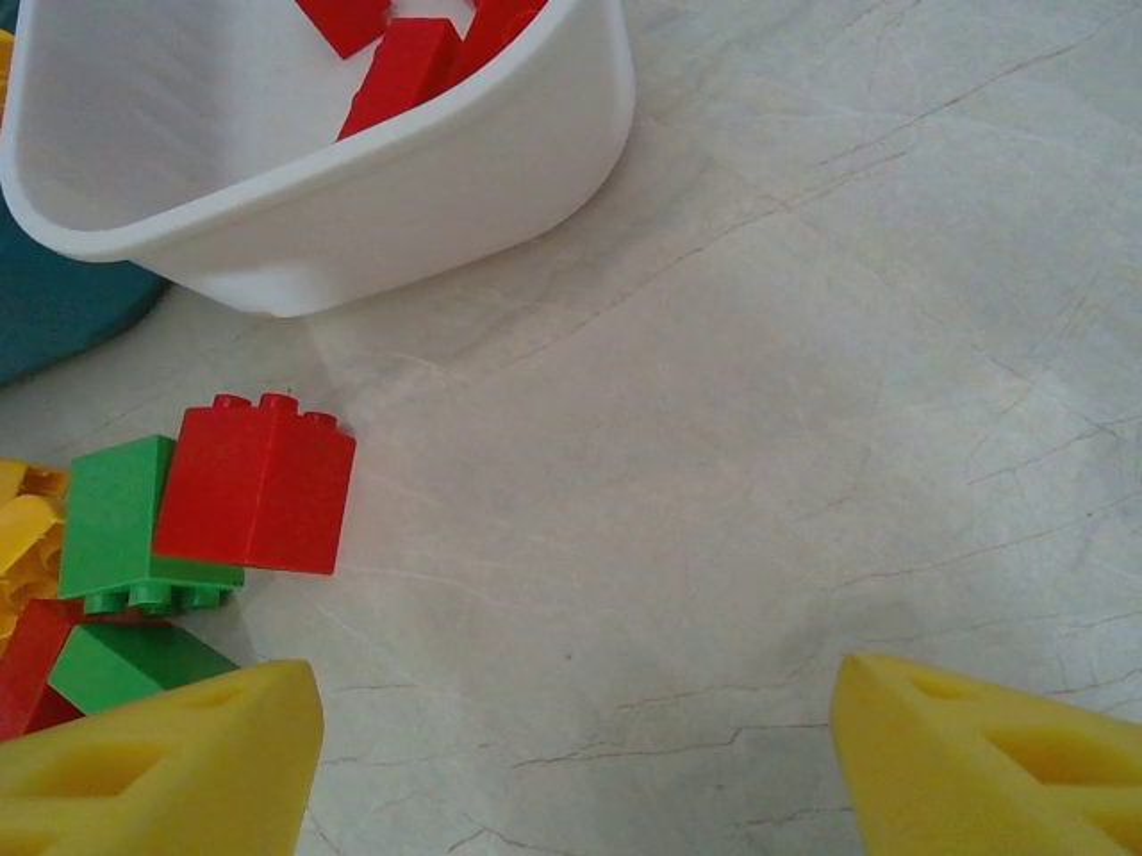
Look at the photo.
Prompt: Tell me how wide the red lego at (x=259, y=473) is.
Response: Approx. 43 mm

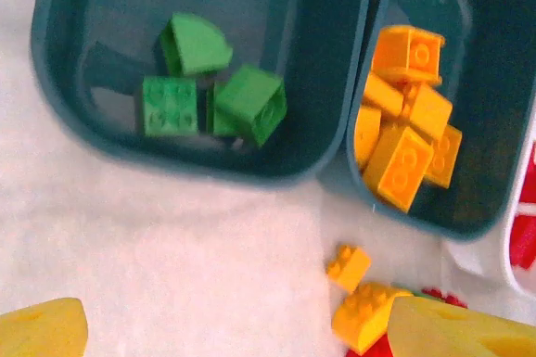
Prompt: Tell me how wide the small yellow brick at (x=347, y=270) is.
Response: Approx. 25 mm

